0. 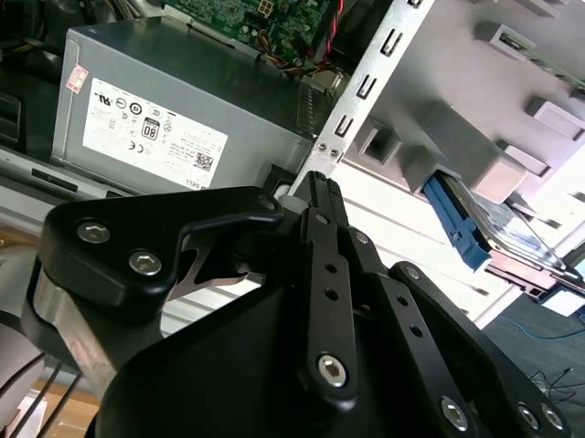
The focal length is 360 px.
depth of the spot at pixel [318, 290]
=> around 8.3 cm
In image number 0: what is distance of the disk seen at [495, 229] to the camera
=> around 27.3 cm
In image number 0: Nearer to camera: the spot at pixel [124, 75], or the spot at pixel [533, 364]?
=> the spot at pixel [124, 75]
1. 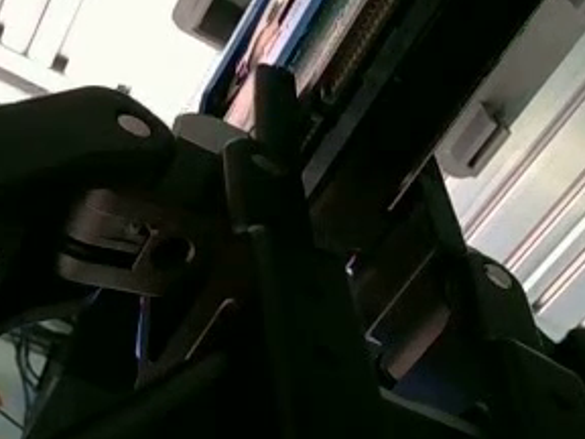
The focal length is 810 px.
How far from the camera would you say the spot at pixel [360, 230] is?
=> around 14.5 cm
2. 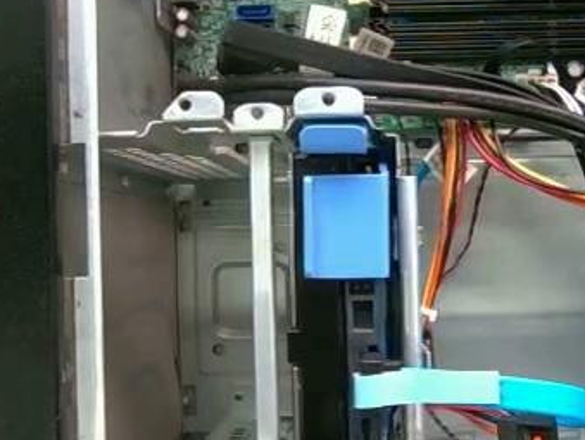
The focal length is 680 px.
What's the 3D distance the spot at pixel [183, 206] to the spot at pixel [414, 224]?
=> around 17.3 cm
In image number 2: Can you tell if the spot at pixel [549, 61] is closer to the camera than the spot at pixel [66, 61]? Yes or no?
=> no
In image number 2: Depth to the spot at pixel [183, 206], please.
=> around 33.2 cm
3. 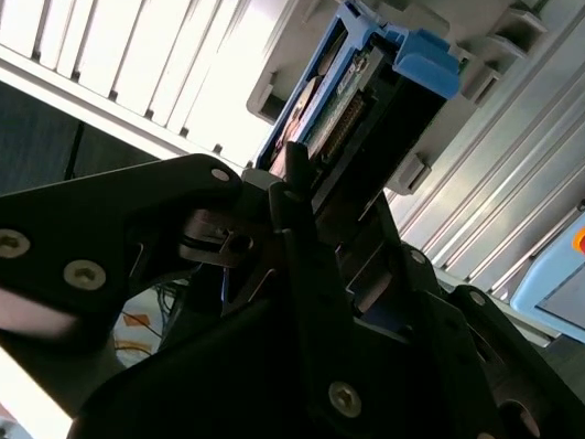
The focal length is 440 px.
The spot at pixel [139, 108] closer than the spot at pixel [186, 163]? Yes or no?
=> no
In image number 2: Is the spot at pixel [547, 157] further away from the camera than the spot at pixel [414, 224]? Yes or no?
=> yes
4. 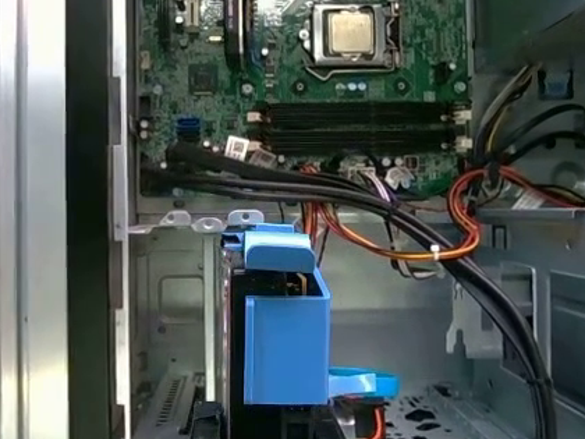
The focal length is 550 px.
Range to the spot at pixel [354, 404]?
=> around 28.6 cm
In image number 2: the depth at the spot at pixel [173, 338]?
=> around 31.2 cm
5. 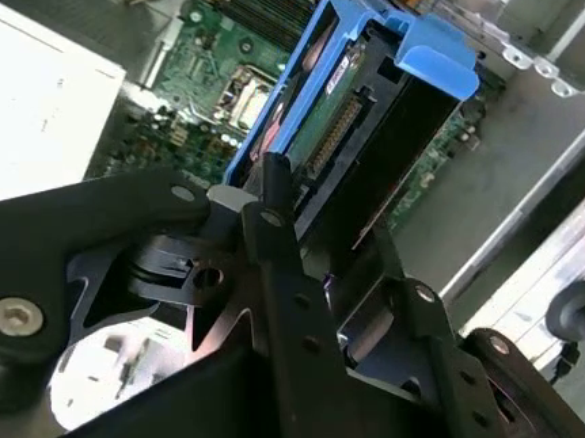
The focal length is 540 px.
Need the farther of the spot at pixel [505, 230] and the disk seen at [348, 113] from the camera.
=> the spot at pixel [505, 230]
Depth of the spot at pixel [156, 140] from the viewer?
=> around 45.0 cm
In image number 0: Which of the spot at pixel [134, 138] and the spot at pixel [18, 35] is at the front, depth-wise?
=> the spot at pixel [134, 138]
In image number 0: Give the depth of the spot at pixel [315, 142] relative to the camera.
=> around 19.7 cm
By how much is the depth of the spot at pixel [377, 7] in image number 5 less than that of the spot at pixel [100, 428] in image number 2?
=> 2.3 cm
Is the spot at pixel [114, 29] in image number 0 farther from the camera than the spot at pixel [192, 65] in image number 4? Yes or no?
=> no
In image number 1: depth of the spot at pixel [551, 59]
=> around 46.0 cm
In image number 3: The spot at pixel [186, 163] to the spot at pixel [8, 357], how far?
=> around 5.8 cm
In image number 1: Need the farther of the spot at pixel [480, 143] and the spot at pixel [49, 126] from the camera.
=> the spot at pixel [480, 143]
